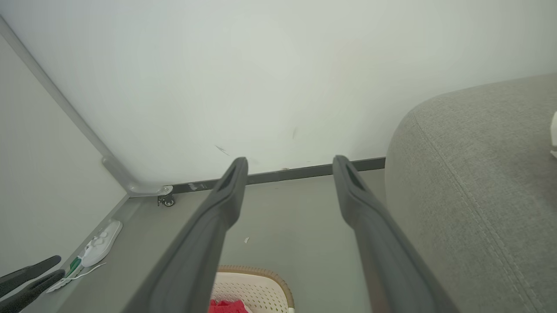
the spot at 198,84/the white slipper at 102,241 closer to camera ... spot at 198,84
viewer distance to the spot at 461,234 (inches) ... 7.7
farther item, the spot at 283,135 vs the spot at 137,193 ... spot at 137,193
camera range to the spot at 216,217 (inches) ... 3.0
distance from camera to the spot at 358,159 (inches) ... 26.4
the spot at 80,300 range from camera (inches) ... 23.9
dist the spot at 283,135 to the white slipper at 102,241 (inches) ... 28.3
